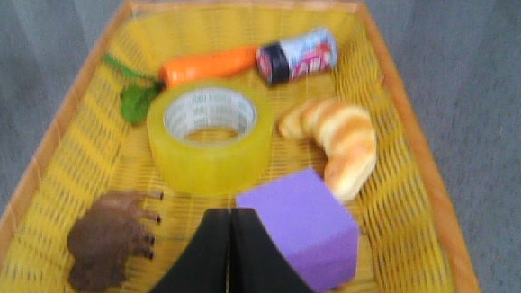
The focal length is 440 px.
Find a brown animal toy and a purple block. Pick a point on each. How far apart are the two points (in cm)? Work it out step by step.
Brown animal toy: at (108, 235), depth: about 30.7 cm
Purple block: at (314, 231), depth: about 27.1 cm
Offset in the image plane: about 13.6 cm
Depth offset = 30.7 - 27.1 = 3.6 cm
Distance = sqrt(offset in the image plane^2 + depth offset^2) = sqrt(13.6^2 + 3.6^2) = 14.1 cm
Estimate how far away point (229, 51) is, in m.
0.485
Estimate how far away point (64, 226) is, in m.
0.320
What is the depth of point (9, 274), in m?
0.265
